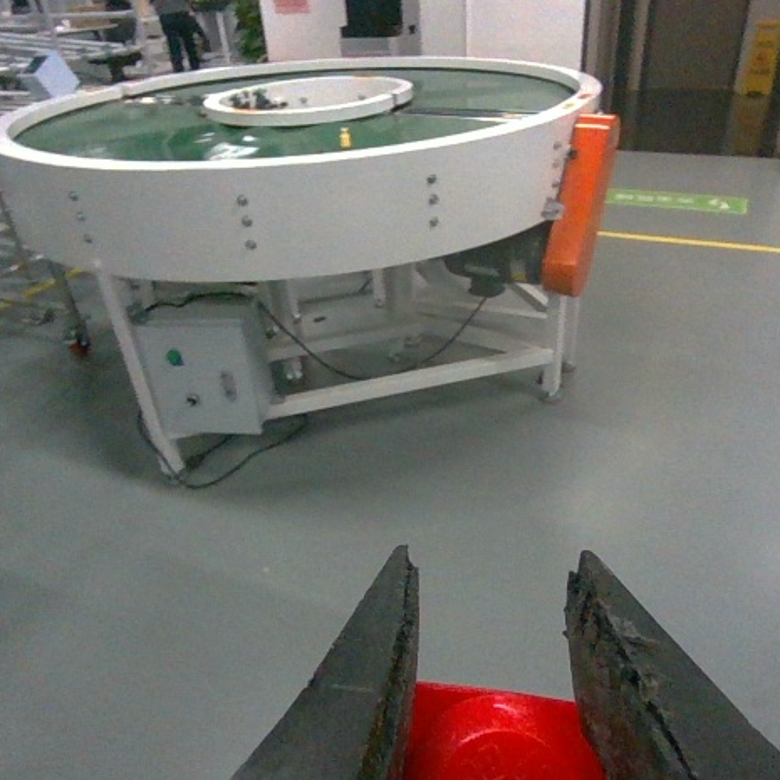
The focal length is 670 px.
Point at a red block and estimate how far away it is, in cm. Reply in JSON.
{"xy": [495, 752], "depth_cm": 8.1}
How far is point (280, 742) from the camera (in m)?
0.064
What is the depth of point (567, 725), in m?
0.084
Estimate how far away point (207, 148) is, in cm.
158.9
